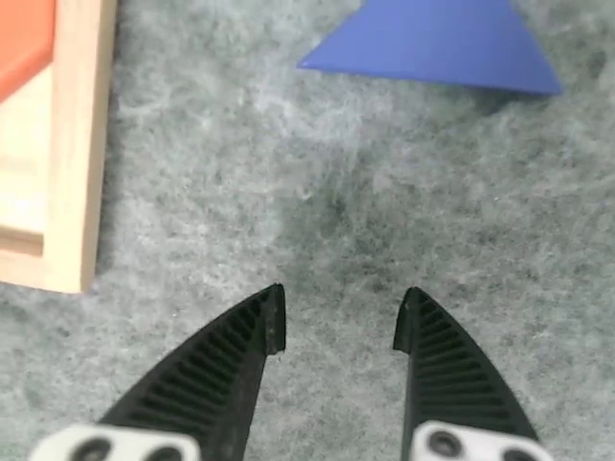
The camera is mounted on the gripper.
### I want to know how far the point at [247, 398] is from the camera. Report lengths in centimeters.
9.4

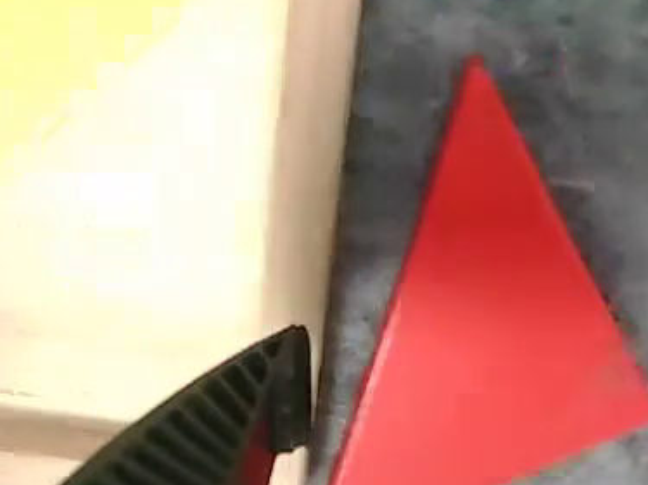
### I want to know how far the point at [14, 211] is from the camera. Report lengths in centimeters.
13.6

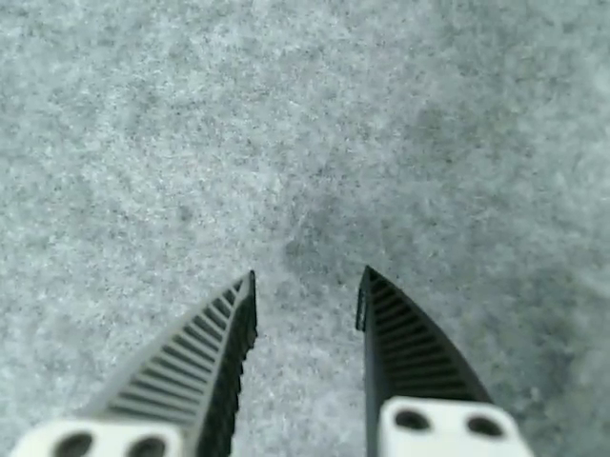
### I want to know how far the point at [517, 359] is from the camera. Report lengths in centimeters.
15.8

